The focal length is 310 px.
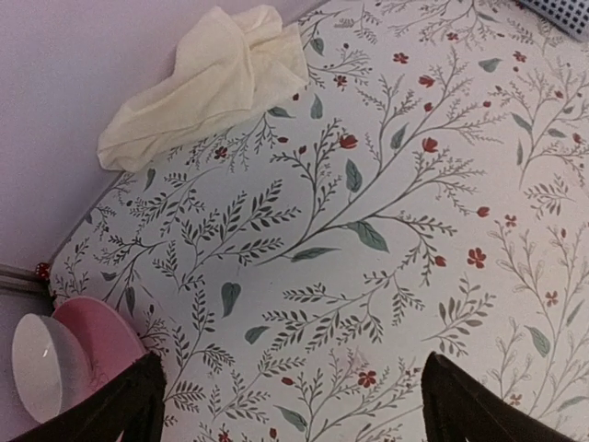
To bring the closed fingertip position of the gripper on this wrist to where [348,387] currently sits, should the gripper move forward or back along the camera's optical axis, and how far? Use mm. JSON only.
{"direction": "forward", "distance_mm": 124}

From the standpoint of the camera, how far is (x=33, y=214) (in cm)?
30.4

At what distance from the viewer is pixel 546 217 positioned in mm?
209

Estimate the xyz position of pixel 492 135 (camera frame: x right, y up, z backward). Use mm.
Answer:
(183, 74, -241)

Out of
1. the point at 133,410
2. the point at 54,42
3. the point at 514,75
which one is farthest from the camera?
the point at 514,75

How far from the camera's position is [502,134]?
0.24 meters

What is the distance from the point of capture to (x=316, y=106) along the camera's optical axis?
0.30 metres

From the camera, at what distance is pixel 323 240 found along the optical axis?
257 millimetres

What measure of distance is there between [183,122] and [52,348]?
26.7cm

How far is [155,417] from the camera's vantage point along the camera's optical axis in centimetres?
8.2

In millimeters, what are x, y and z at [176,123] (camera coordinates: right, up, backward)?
(-123, 99, -308)

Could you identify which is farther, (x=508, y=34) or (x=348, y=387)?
(x=508, y=34)

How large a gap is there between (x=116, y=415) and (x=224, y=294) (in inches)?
8.09

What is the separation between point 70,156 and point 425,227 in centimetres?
37.7

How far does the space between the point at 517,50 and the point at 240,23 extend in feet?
1.02

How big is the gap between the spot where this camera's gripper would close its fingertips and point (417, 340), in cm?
16.0

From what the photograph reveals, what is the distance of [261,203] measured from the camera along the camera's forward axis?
28.1cm

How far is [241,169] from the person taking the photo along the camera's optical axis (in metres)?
0.30

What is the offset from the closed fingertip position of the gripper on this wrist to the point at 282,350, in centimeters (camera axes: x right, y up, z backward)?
(-0.8, -5.6, -14.6)

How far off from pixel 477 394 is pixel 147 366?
3.74 inches

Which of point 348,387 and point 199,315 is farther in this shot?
point 199,315

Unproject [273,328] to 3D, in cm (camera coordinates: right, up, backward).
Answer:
(-1.5, -9.1, -24.7)

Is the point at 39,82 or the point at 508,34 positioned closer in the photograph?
the point at 39,82

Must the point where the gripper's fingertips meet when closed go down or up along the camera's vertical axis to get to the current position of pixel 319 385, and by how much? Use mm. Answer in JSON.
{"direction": "down", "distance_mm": 82}

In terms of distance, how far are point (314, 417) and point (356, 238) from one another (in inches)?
5.94

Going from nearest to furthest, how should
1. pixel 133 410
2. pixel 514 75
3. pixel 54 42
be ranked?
pixel 133 410 < pixel 54 42 < pixel 514 75

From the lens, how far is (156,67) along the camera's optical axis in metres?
0.30
